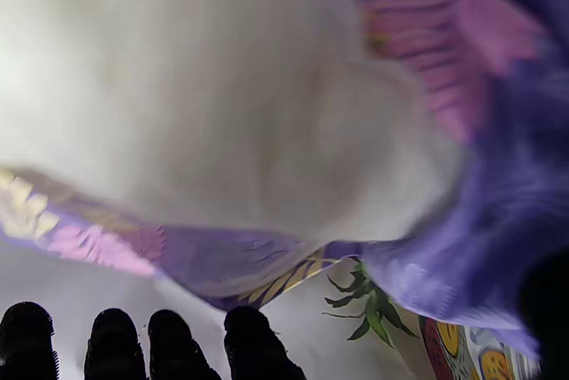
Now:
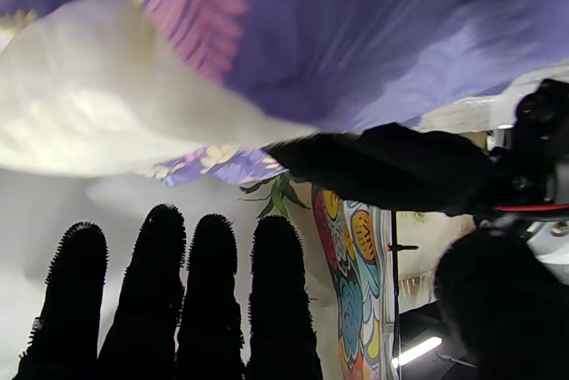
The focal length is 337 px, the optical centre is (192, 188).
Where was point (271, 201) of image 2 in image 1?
[366, 320]
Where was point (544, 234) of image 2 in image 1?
out of view
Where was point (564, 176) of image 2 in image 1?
out of view
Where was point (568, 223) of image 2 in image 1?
out of view
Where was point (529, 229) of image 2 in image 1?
out of view
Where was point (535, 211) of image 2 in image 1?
out of view
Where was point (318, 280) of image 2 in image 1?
out of view
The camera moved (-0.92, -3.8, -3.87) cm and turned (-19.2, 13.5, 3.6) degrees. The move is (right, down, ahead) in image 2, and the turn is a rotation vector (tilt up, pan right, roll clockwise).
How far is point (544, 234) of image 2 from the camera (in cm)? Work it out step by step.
In image 1: out of view, so can't triangulate
Depth ~ 21.2 cm
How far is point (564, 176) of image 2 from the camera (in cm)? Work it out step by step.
In image 1: out of view, so can't triangulate
Depth ~ 20.3 cm
